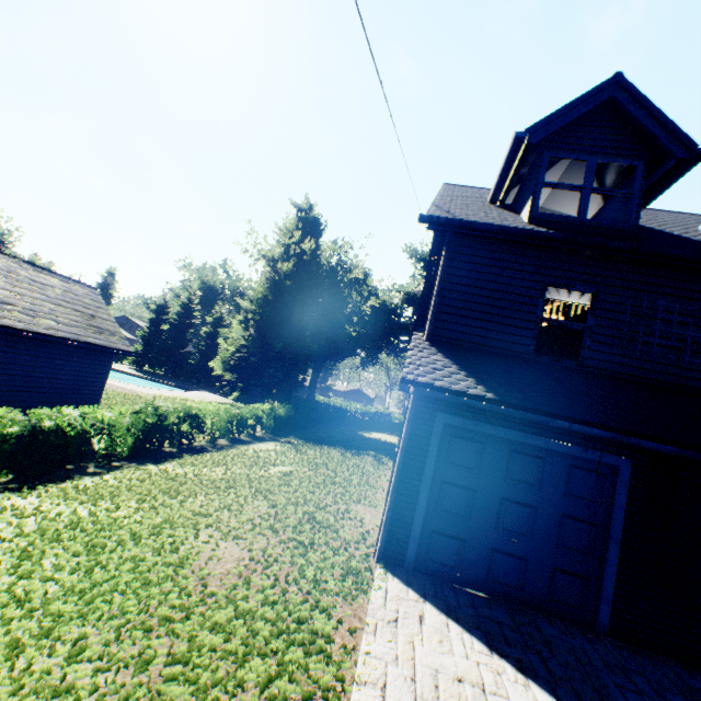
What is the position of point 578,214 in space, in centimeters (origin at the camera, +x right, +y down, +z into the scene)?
(483, -288, 741)

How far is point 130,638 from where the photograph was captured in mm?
3988

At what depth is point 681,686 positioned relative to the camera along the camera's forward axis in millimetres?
5086

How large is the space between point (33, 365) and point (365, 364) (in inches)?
2431

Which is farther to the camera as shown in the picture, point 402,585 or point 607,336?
point 607,336

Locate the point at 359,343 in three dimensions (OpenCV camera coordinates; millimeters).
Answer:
(1713, -1310, 64500)

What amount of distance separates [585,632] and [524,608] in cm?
95

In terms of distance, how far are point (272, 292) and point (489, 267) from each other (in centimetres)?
3262

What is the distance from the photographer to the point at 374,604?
5.23 metres

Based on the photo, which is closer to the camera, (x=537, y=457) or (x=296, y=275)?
(x=537, y=457)

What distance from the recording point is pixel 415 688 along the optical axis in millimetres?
3840

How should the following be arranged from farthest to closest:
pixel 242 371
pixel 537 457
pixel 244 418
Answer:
1. pixel 242 371
2. pixel 244 418
3. pixel 537 457

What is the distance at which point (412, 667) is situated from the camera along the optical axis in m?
4.14

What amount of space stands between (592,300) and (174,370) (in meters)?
54.0

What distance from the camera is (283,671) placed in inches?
137

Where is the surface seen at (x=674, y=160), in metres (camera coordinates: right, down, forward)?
(6.36, -3.73, 6.89)

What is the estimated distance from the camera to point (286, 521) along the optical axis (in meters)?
7.54

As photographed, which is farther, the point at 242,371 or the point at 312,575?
the point at 242,371

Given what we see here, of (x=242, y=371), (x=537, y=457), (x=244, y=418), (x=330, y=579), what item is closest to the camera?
(x=330, y=579)

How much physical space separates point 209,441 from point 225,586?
12.8m

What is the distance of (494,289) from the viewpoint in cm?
719

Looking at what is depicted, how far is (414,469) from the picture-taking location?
22.6 ft

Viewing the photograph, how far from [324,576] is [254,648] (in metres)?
1.92
